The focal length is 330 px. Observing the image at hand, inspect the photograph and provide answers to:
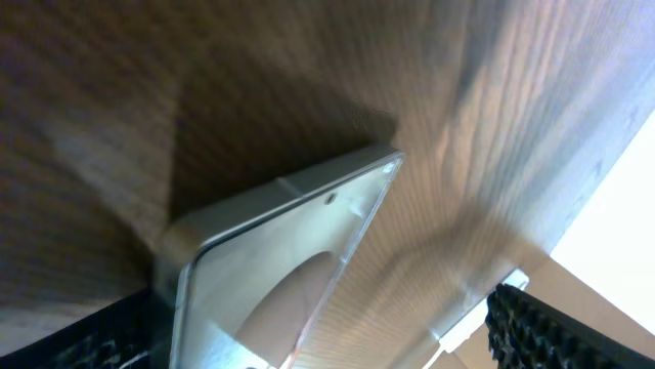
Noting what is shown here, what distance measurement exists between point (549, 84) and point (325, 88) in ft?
0.464

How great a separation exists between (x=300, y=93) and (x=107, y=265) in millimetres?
61

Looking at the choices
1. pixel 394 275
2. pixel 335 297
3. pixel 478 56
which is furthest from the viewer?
pixel 394 275

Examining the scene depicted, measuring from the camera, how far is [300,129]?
0.087 m

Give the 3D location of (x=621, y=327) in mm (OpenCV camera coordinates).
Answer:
(769, 376, 868)

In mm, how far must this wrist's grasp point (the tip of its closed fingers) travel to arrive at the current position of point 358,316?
141

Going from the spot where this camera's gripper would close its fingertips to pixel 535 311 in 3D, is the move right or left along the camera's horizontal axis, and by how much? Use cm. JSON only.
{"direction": "right", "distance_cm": 4.9}

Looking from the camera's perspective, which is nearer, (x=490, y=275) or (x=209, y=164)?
(x=209, y=164)

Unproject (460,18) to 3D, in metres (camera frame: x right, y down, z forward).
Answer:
(0.038, -0.048, 0.096)

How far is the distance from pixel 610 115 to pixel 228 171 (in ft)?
1.156

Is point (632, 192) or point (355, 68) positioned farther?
point (632, 192)

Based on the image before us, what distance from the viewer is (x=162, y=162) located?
0.070 m

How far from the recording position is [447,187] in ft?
0.563

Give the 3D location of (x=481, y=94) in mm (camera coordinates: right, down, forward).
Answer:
(60, -36, 132)

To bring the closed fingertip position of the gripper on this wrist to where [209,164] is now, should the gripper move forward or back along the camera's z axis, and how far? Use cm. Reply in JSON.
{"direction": "back", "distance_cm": 1.9}

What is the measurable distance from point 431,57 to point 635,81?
280 mm

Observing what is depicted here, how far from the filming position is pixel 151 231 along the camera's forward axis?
79mm

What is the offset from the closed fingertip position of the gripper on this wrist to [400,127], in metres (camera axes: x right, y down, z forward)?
(0.025, -0.053, 0.018)

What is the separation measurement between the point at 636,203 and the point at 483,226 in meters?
0.516

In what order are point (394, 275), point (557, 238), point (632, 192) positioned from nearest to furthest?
1. point (394, 275)
2. point (632, 192)
3. point (557, 238)

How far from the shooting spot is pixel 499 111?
0.498ft

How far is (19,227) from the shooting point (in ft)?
0.199

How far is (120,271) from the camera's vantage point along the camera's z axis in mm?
81

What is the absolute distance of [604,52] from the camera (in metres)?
0.184

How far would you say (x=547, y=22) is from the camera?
0.413 ft

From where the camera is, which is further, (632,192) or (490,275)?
(632,192)

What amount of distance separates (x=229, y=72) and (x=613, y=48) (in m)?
0.228
